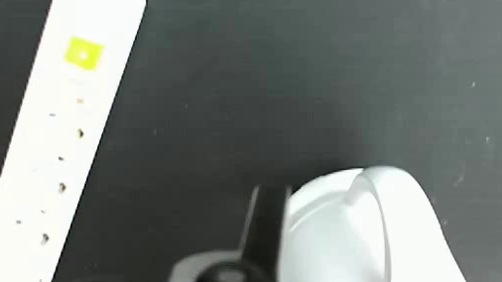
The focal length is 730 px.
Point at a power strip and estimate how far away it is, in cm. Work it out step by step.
Location: (42, 185)
Endpoints: (27, 83), (110, 109)
Size in the image = √((110 - 27)² + (109 - 83)²) = 87 px
Real size ≈ 5.3 cm
Distance = focal length · real size / size in the image = 730 · 5.3 / 87 = 44.5 cm
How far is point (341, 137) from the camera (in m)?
0.536
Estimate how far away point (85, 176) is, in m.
0.509
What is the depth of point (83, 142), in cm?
47.9
